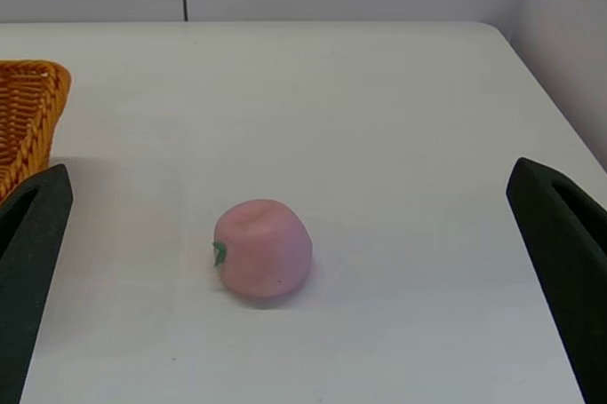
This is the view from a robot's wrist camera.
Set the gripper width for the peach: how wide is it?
That'd be about 2.3 in.
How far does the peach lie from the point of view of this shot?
I'd say 12.8 in.
